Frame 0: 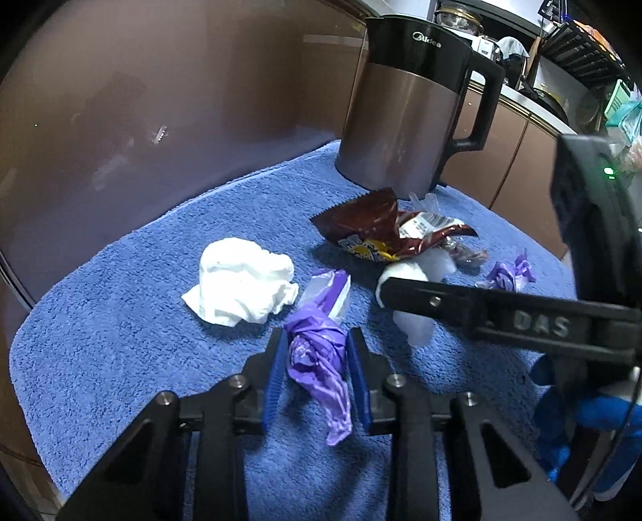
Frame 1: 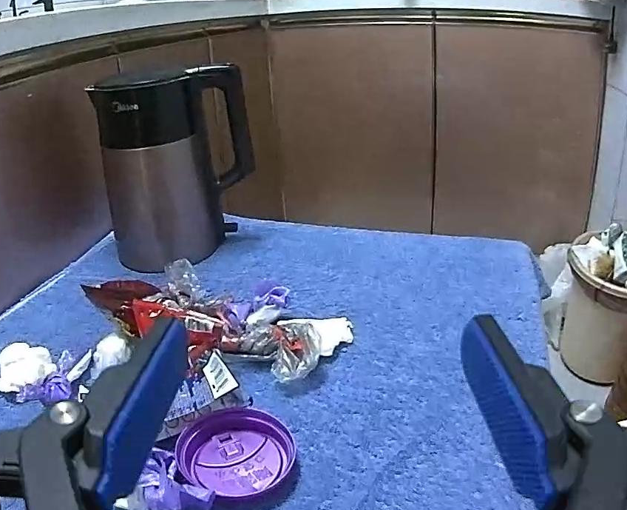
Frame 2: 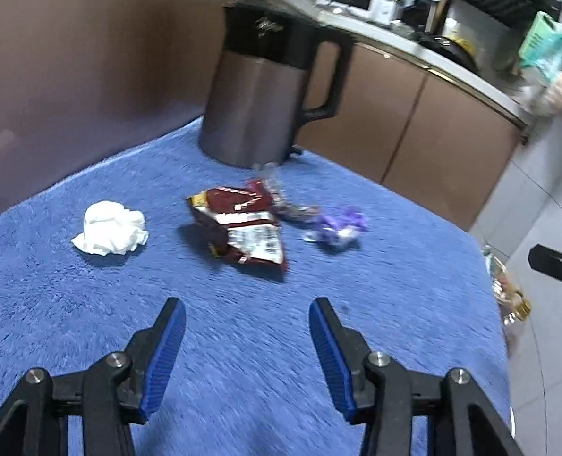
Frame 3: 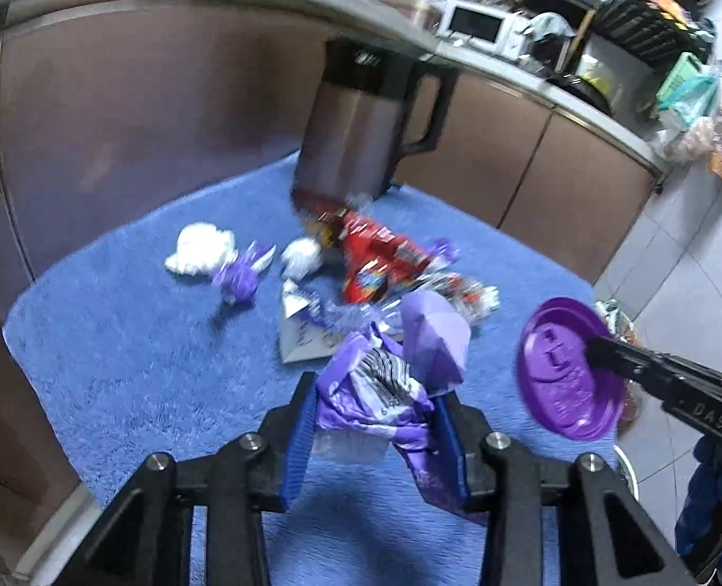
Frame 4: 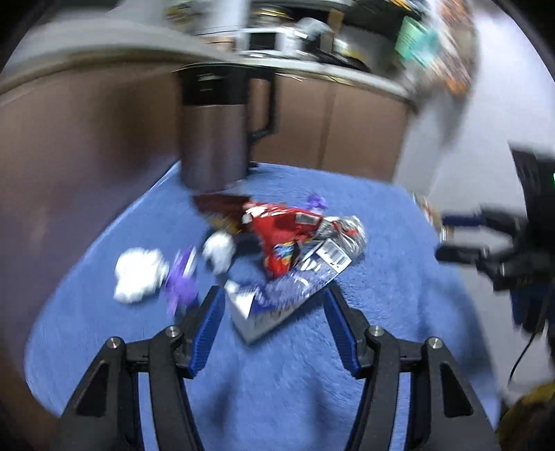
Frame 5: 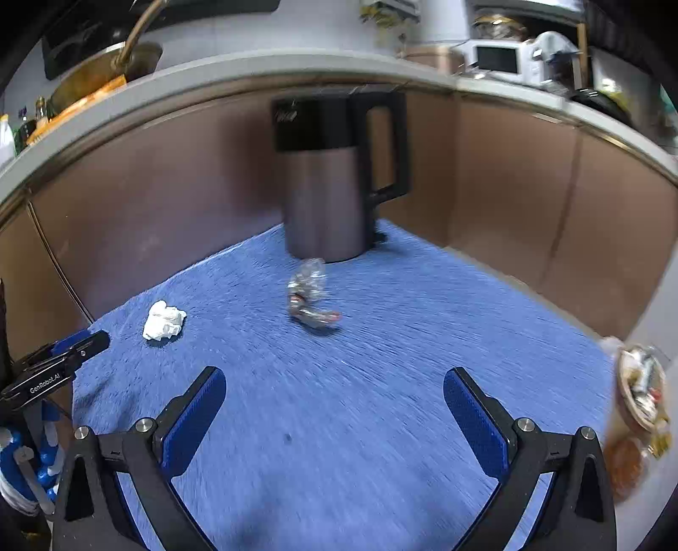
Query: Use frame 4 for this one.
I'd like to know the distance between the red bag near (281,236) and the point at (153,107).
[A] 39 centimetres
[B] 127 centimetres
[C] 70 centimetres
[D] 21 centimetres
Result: [A]
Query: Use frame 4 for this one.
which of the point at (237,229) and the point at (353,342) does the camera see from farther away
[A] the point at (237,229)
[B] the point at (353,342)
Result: [A]
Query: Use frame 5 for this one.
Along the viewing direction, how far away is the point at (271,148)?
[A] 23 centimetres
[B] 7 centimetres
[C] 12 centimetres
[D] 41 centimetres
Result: [D]
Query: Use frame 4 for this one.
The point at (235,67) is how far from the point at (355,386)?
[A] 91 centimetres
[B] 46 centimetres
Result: [B]
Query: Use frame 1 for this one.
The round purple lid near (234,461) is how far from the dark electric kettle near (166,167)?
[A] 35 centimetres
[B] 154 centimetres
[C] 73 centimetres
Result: [A]
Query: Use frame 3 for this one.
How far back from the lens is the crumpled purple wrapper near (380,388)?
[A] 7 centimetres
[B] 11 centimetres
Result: [B]
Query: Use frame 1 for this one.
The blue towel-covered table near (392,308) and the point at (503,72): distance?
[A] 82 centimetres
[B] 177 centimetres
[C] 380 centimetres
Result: [A]
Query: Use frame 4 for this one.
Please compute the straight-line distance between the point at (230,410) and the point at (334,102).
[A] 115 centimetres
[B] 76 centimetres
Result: [A]
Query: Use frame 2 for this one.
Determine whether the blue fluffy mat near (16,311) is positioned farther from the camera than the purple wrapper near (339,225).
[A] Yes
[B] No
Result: [B]
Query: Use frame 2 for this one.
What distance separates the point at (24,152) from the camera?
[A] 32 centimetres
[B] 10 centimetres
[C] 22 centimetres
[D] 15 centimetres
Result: [C]
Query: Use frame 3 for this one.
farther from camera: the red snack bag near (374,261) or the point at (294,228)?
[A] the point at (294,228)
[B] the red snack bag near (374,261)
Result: [A]
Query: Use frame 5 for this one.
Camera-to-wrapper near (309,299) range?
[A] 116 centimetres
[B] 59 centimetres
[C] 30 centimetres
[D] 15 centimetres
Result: [C]
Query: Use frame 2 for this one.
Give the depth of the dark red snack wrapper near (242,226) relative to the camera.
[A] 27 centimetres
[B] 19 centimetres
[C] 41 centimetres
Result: [A]
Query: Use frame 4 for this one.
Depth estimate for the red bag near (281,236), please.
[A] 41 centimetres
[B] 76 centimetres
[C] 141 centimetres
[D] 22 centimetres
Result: [D]
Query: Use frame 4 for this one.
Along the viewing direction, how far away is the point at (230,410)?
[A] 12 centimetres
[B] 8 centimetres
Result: [A]
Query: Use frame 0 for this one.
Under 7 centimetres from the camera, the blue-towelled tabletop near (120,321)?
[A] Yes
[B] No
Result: [B]
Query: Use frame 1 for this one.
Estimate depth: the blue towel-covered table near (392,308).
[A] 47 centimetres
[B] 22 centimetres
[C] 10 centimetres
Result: [A]
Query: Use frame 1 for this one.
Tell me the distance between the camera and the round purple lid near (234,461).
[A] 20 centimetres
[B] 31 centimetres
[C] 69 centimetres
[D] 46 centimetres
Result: [B]
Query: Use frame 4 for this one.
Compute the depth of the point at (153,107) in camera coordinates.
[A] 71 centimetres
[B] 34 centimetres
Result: [B]
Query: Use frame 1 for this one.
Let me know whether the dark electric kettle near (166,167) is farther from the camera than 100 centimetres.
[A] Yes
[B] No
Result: [B]
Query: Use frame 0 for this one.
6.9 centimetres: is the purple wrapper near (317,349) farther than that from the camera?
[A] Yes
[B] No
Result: [A]
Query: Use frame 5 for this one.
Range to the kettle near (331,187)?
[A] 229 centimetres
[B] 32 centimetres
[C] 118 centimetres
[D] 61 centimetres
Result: [B]
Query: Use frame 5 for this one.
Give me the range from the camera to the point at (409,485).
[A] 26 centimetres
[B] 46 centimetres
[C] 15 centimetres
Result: [C]
